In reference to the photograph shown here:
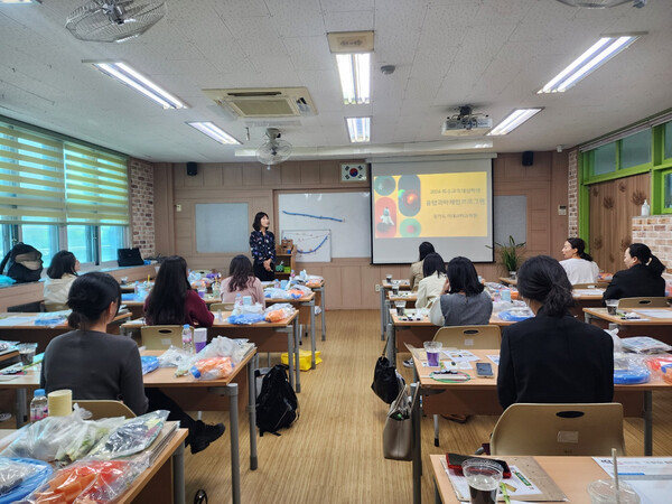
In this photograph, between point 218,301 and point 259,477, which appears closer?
point 259,477

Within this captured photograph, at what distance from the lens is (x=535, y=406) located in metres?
1.46

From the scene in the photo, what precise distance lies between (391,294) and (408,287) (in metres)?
0.97

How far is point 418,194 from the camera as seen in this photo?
7.59 meters

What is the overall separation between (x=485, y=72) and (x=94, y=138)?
17.2 feet

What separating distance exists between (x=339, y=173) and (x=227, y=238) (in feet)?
8.32

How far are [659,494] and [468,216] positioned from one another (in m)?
6.73

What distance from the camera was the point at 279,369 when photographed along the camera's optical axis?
3.20m

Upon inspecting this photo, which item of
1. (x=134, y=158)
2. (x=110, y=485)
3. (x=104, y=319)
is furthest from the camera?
(x=134, y=158)

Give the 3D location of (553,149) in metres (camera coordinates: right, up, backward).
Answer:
(3.88, 1.83, -7.36)

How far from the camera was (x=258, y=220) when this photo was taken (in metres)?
6.12

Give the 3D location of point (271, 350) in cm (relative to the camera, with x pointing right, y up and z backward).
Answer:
(-55, -84, -355)

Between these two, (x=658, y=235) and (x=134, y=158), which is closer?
(x=658, y=235)

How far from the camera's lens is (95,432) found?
4.41 feet

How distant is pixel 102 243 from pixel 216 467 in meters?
5.32

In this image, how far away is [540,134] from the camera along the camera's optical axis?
20.3 ft

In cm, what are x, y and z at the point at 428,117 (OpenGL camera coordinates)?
(115, 169, -516)

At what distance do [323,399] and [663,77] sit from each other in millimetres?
4376

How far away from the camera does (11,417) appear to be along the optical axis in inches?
138

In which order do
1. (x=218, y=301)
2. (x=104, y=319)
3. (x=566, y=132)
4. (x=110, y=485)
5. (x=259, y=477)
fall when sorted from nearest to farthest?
(x=110, y=485) → (x=104, y=319) → (x=259, y=477) → (x=218, y=301) → (x=566, y=132)

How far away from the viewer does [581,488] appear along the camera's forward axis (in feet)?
3.85

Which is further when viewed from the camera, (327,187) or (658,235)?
(327,187)

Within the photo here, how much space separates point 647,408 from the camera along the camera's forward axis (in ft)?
7.12
